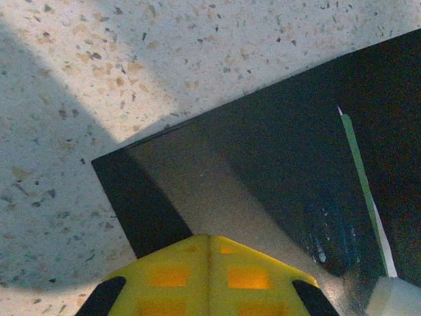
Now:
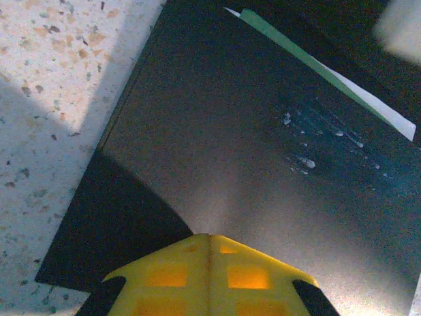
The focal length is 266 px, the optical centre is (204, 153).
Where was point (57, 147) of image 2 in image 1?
[85, 171]
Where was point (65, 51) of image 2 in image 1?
[104, 78]
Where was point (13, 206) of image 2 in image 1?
[36, 225]
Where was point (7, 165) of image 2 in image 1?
[36, 185]
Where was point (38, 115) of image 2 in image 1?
[71, 138]
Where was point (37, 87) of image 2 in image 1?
[73, 111]
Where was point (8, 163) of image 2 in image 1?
[37, 183]
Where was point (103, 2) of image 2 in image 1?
[145, 33]
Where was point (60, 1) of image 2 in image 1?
[106, 29]
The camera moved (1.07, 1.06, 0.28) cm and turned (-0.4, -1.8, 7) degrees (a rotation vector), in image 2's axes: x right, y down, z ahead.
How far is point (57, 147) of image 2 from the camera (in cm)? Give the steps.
In image 1: (85, 171)
Lens distortion: small
Corrected for the turn = (85, 171) rotated by (0.4, 1.8, -7) degrees = (98, 183)
Disparity in x = 98 - 57 = 41 px
Pixels from centre = 98 - 204 = -106 px
Depth = (focal length · move right - pixels from centre · move ahead) / disparity = (266 · 1.07 - (-106) · 0.28) / 41 = (284.62 - (-29.68)) / 41 = 314.3 / 41 = 7.7 cm
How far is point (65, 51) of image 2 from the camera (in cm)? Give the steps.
In image 1: (104, 78)
Lens distortion: small
Corrected for the turn = (104, 78) rotated by (0.4, 1.8, -7) degrees = (105, 89)
Disparity in x = 105 - 65 = 40 px
Pixels from centre = 105 - 204 = -99 px
Depth = (focal length · move right - pixels from centre · move ahead) / disparity = (266 · 1.07 - (-99) · 0.28) / 40 = (284.62 - (-27.72)) / 40 = 312.34 / 40 = 7.8 cm
